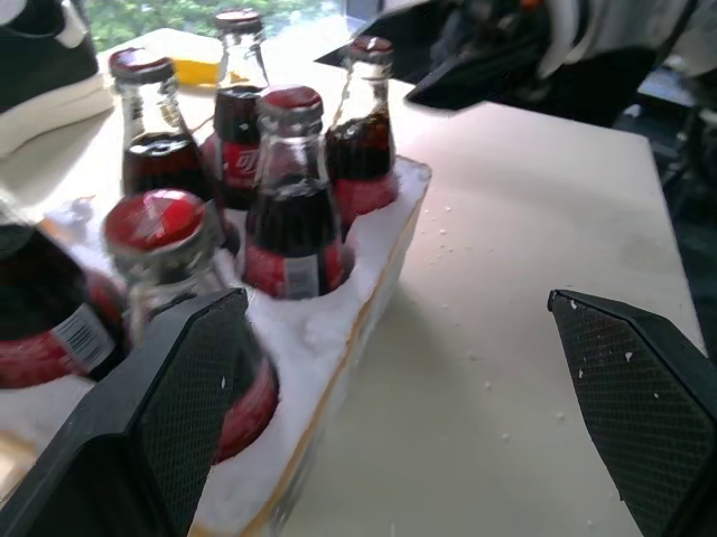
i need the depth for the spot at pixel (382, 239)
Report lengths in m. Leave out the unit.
0.246
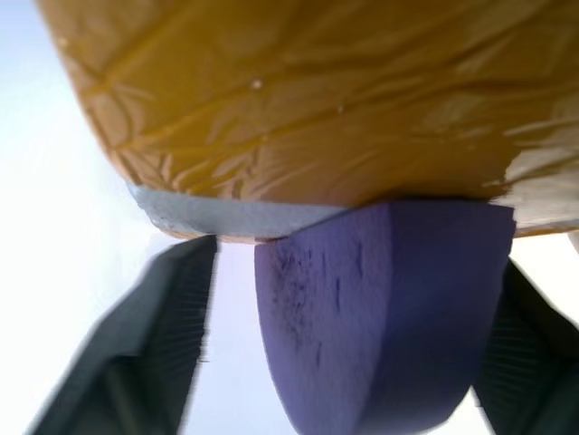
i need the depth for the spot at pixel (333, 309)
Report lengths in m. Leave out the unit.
0.072
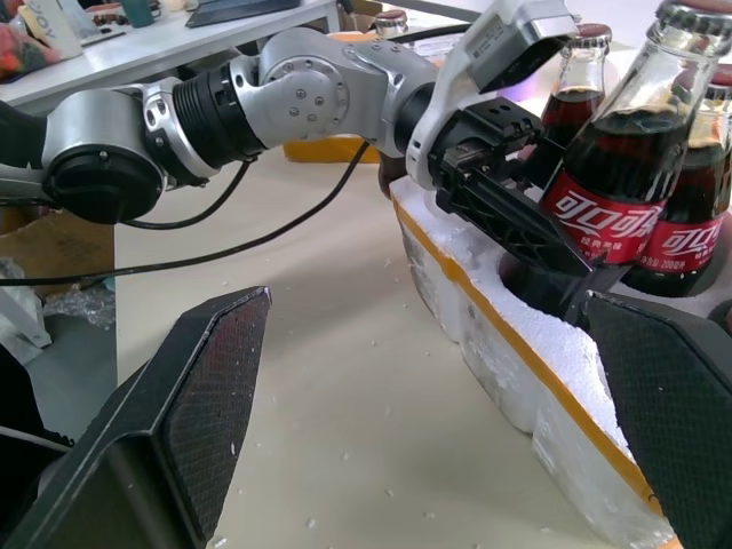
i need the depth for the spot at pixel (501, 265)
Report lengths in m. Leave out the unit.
0.254
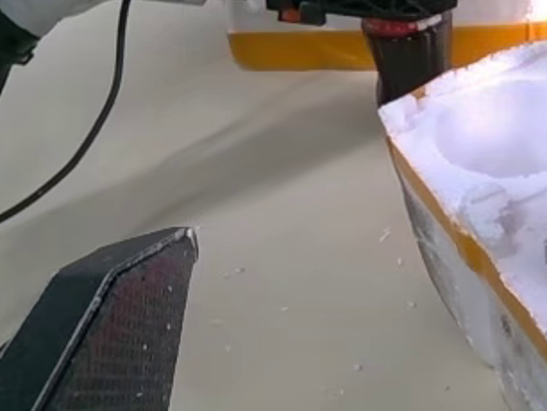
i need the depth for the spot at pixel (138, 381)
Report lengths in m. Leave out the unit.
0.079
